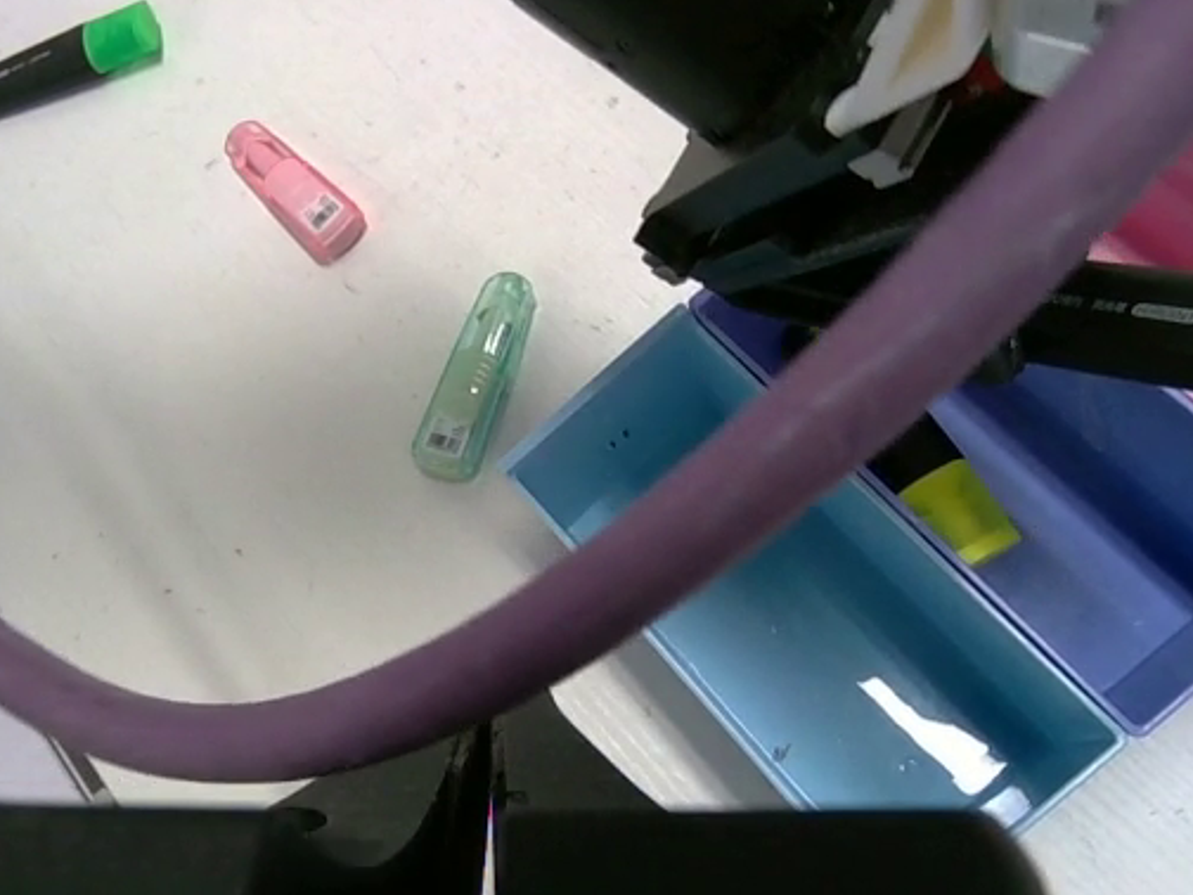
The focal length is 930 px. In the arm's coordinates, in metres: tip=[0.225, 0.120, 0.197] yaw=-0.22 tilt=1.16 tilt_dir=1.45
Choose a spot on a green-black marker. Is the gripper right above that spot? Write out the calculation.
Green-black marker: pixel (65, 58)
Spot straight below the gripper: (637, 731)
Offset right in the image ≈ -0.267 m
Offset up in the image ≈ 0.322 m
Image right, in the arm's axes = (cos(yaw), sin(yaw)) = (cos(-0.22), sin(-0.22)) = (0.976, -0.218)
Image up, in the arm's axes = (-sin(yaw), cos(yaw)) = (0.218, 0.976)
Move = offset right × image right + offset up × image up = -0.267 × (0.976, -0.218) + 0.322 × (0.218, 0.976) = (-0.190, 0.372) m
Target = tip + move = (0.225, 0.120) + (-0.190, 0.372) = (0.035, 0.492) m
Length of the move = √((-0.190)² + 0.372²) = 0.418 m
Lined up (within 0.02 m)? 0.418 ≥ 0.02, so no
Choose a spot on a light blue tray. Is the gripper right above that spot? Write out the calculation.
Light blue tray: pixel (770, 628)
Spot straight below the gripper: (637, 731)
Offset right in the image ≈ 0.048 m
Offset up in the image ≈ 0.034 m
Image right, in the arm's axes = (cos(yaw), sin(yaw)) = (cos(-0.22), sin(-0.22)) = (0.976, -0.218)
Image up, in the arm's axes = (-sin(yaw), cos(yaw)) = (0.218, 0.976)
Move = offset right × image right + offset up × image up = 0.048 × (0.976, -0.218) + 0.034 × (0.218, 0.976) = (0.054, 0.023) m
Target = tip + move = (0.225, 0.120) + (0.054, 0.023) = (0.279, 0.143) m
Length of the move = √(0.054² + 0.023²) = 0.059 m
Lined up (within 0.02 m)? 0.059 ≥ 0.02, so no
